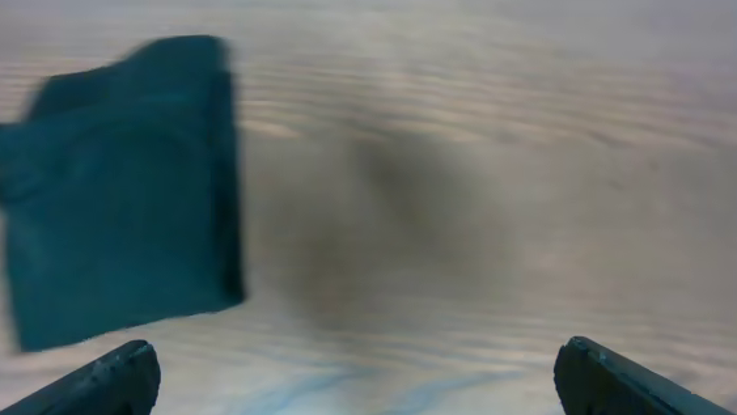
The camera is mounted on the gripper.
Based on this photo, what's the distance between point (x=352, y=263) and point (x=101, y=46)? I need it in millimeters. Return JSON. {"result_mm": 312}
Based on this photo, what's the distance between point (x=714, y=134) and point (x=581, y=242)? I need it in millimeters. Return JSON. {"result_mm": 164}
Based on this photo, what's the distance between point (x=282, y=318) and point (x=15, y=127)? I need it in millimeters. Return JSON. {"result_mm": 235}
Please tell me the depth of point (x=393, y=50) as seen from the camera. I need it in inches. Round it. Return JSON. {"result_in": 15}
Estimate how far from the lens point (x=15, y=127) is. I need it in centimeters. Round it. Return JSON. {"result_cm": 30}
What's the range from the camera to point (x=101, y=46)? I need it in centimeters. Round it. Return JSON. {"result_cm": 39}
